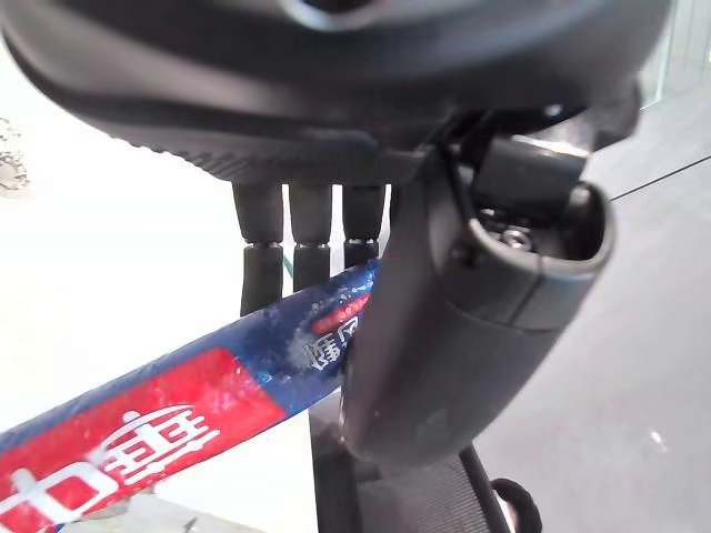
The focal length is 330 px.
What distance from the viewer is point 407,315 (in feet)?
0.204

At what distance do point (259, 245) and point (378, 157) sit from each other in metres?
0.099

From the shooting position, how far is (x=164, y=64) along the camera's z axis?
44mm

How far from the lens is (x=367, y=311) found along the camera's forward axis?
3.12 inches

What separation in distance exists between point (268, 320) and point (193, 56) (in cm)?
7.2

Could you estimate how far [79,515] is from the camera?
85mm

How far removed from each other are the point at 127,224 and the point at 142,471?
14.94 inches

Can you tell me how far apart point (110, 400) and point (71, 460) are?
1.7 cm

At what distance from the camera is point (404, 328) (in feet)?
0.209

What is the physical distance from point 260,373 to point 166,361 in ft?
0.087

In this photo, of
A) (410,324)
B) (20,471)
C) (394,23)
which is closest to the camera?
(394,23)

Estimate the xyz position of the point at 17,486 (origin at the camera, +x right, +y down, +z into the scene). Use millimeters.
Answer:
(-85, 52, 81)

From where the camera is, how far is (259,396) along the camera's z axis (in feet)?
0.320

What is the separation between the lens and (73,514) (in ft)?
0.278

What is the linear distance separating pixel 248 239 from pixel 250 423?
0.077 m

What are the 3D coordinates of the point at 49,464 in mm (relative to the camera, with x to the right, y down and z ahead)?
(-79, 48, 85)

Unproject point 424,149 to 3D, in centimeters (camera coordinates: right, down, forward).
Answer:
(1.1, -2.1, 5.4)

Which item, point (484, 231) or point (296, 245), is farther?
point (296, 245)

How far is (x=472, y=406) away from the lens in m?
0.068

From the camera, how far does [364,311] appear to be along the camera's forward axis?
0.268ft

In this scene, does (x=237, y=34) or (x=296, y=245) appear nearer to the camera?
(x=237, y=34)

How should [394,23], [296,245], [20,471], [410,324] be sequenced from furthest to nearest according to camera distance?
[296,245]
[20,471]
[410,324]
[394,23]

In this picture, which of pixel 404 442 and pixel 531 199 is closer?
pixel 531 199
